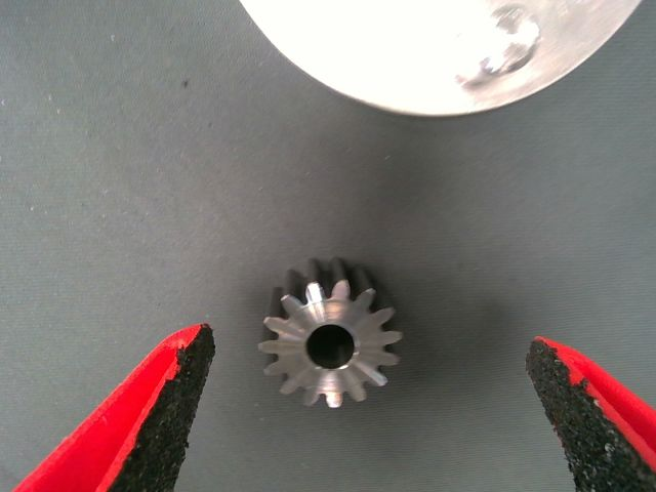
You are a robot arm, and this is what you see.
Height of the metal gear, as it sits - 24 mm
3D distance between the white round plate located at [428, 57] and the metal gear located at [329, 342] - 89 mm
